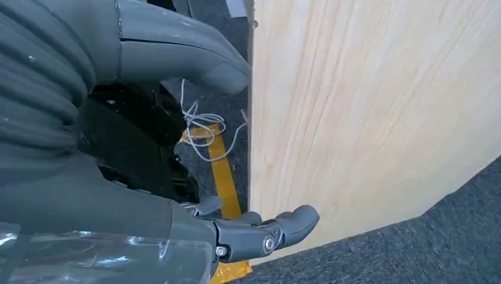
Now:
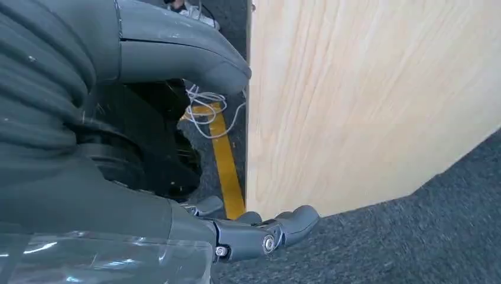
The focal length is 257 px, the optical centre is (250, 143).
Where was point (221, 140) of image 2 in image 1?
[221, 163]
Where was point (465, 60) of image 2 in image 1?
[481, 75]
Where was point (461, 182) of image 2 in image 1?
[473, 201]
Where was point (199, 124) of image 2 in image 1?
[197, 147]
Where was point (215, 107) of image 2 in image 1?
[214, 129]
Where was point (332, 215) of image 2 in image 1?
[340, 240]
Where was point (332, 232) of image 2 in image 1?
[341, 258]
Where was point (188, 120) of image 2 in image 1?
[186, 143]
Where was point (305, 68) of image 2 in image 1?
[312, 88]
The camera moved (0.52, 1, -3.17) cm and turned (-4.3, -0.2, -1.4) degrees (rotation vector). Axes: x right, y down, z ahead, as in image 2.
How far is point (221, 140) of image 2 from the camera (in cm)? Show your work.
In image 1: (221, 163)
Lens distortion: small
Corrected for the turn = (221, 163) rotated by (4.3, 0.2, 1.4) degrees = (222, 143)
Shift in y = 143 - 140 = 3 px, too small to triangulate
Depth ≈ 99.4 cm
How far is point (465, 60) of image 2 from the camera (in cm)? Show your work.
In image 1: (481, 75)
Lens distortion: small
Corrected for the turn = (481, 75) rotated by (4.3, 0.2, 1.4) degrees = (490, 60)
Shift in x = 490 - 465 = 25 px
Pixels from centre = 490 - 250 = 240 px
Depth = (focal length * move right - pixels from centre * move ahead) / shift = (257 * 0.52 - 240 * (-3.17)) / 25 = (133.64 - (-760.8)) / 25 = 894.44 / 25 = 35.8 cm
